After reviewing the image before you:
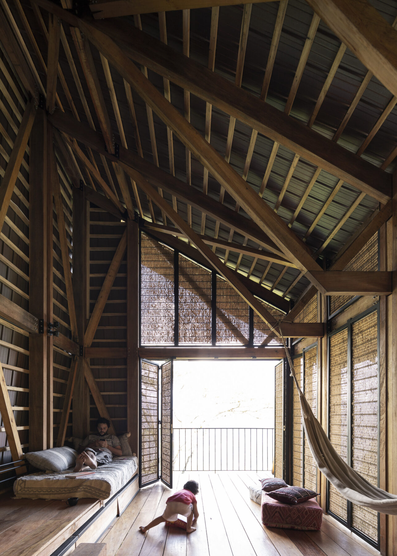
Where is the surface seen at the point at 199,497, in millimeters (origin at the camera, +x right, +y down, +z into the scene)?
(19, 2970, 6184)

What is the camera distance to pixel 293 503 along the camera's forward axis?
4.96 meters

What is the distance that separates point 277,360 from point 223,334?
141 centimetres

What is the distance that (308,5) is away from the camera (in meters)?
2.73

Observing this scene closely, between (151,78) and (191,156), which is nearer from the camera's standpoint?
(151,78)

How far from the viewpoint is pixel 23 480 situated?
4.30 metres

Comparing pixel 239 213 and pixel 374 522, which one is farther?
pixel 239 213

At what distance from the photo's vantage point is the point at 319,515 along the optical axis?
15.5ft

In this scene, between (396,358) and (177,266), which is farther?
(177,266)

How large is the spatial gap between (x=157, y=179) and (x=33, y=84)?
1687 millimetres

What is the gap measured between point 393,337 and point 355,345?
1090 millimetres

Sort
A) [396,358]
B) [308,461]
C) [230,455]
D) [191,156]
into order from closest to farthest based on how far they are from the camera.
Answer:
[396,358], [191,156], [308,461], [230,455]

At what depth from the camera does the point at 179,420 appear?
54.1 feet

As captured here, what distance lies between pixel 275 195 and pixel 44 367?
125 inches

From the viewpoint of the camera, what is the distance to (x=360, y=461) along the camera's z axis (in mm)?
4270

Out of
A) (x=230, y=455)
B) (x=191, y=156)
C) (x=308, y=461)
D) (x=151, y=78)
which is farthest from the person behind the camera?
(x=230, y=455)

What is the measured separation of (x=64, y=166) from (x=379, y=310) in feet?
16.4

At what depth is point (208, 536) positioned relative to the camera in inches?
177

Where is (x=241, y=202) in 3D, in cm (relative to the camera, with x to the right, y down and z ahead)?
(32, -56, 343)

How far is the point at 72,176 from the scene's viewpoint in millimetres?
7152

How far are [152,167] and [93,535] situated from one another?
3740 mm

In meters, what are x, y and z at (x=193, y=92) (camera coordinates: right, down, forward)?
(-0.04, -1.38, 3.40)

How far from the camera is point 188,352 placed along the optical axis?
7602 mm
